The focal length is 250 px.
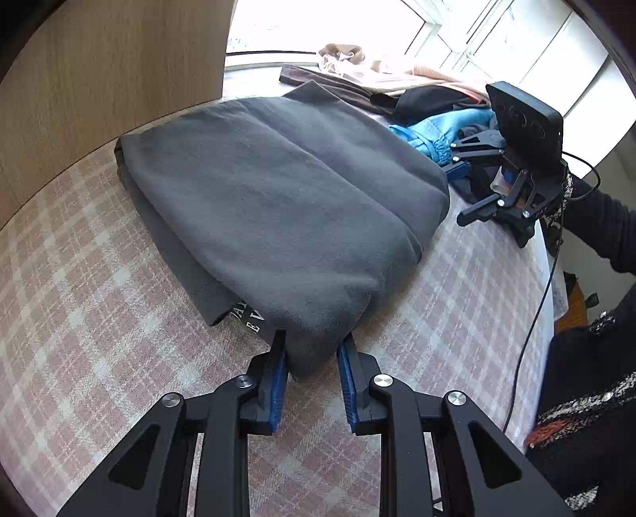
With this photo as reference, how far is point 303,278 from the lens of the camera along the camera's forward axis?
0.384 feet

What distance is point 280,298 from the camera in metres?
0.107

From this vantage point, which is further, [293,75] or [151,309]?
[293,75]

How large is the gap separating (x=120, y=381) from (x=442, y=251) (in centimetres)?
27.9

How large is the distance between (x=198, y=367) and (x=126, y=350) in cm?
4.4

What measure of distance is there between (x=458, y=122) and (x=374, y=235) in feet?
1.072

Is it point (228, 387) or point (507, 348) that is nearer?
point (228, 387)

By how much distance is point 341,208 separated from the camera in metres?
0.148

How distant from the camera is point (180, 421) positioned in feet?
0.178

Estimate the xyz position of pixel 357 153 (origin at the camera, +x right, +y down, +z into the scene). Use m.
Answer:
(0.036, -0.099, 0.192)

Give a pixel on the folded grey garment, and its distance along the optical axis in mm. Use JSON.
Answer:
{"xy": [286, 199], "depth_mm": 144}

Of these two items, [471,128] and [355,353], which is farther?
[471,128]

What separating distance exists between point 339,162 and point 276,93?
201 mm

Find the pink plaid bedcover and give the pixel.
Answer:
[80, 318]

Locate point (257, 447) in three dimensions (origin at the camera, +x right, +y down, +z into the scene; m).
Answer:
(-0.030, 0.093, 0.100)

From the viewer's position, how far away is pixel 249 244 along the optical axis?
4.85 inches

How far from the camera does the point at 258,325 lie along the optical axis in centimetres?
12.9

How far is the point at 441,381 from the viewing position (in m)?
0.155

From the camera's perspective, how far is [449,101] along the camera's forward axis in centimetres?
31.1
